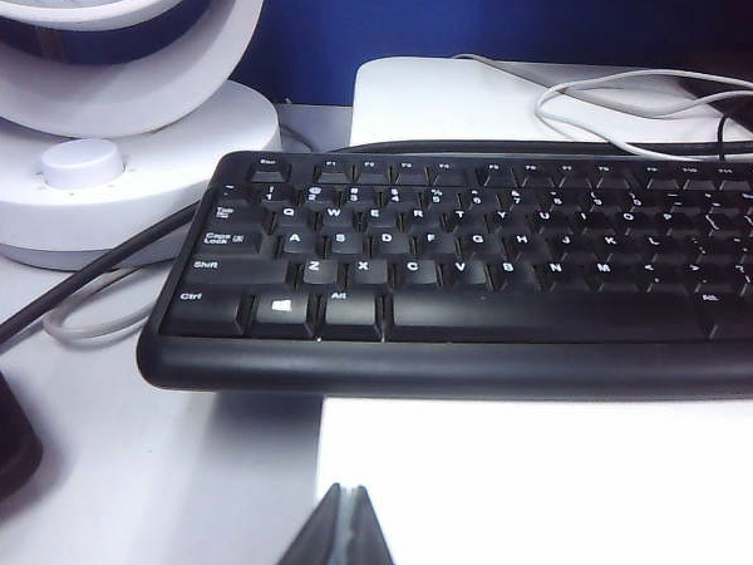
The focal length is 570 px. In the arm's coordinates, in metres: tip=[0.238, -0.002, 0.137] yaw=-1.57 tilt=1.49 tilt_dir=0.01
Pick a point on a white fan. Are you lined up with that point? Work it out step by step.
White fan: pixel (117, 113)
Going straight down, the gripper lands: below the image
Error right in the image ≈ -0.161 m
Error up in the image ≈ 0.266 m
Image right, in the arm's axes = (cos(yaw), sin(yaw)) = (cos(-1.57), sin(-1.57)) = (0.001, -1.000)
Image up, in the arm's axes = (-sin(yaw), cos(yaw)) = (1.000, 0.001)
Move = error right × image right + error up × image up = -0.161 × (0.001, -1.000) + 0.266 × (1.000, 0.001) = (0.266, 0.161) m
Target = tip + move = (0.238, -0.002) + (0.266, 0.161) = (0.504, 0.159) m
Distance to move = √(0.266² + 0.161²) = 0.311 m
Lined up (within 0.02 m)? 0.311 ≥ 0.02, so no
